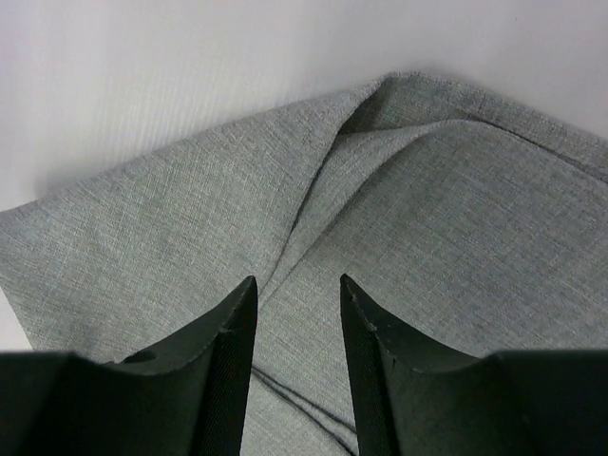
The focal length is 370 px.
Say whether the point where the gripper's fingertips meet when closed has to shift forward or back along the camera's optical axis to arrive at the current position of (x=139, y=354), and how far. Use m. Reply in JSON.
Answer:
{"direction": "back", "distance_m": 0.075}

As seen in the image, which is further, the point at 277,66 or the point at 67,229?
the point at 67,229

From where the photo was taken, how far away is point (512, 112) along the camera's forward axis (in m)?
0.133

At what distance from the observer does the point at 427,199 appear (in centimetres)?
15.1

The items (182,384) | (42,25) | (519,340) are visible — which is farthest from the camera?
(42,25)

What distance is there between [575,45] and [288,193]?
0.114m

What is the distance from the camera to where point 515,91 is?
13.3 cm

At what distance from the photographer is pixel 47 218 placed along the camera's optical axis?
0.192 meters

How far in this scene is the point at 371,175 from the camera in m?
0.156

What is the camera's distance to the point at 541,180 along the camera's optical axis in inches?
5.34

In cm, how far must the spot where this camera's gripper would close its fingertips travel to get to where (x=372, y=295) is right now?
4.2

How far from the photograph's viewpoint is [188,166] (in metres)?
0.178

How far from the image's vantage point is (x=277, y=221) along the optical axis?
0.173 meters

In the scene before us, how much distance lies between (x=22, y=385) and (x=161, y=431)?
29 mm

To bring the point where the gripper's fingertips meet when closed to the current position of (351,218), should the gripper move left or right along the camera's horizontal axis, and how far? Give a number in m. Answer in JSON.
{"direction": "right", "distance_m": 0.023}

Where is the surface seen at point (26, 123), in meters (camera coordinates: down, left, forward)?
(-0.061, 0.160, 0.213)

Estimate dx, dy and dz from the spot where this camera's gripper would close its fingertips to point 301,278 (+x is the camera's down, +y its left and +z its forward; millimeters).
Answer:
(3, -2, 31)

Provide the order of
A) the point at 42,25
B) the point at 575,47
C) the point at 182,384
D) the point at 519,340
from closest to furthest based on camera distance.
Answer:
the point at 182,384
the point at 575,47
the point at 519,340
the point at 42,25

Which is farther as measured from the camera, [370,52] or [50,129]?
[50,129]

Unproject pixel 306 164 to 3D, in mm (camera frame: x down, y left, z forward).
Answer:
(-25, -2, 147)

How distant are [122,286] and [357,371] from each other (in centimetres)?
16.0

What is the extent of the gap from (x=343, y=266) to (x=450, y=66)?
0.303 ft

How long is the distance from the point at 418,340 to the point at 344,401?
0.417 ft

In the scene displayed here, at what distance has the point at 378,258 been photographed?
16.5cm

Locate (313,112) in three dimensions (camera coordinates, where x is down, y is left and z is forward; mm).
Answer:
(-45, -4, 144)

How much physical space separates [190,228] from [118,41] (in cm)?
9.7

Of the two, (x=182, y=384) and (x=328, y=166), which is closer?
(x=182, y=384)
